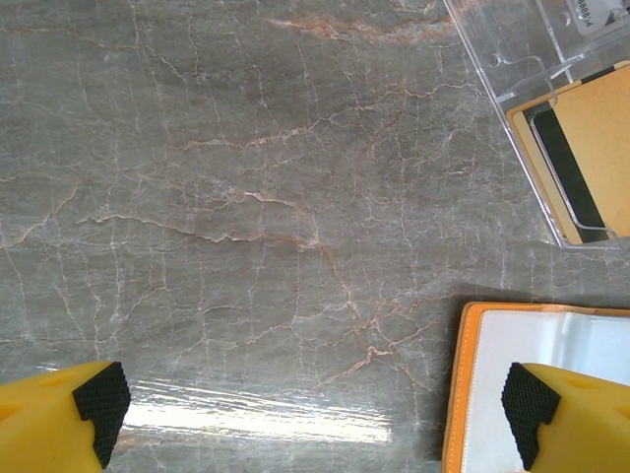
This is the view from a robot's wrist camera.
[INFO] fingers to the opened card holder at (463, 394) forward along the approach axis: 8.1 cm
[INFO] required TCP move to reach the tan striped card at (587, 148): right: 13.5 cm, up: 2.9 cm and forward: 12.4 cm
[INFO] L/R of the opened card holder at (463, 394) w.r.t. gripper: right
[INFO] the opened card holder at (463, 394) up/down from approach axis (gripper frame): down: 9.4 cm
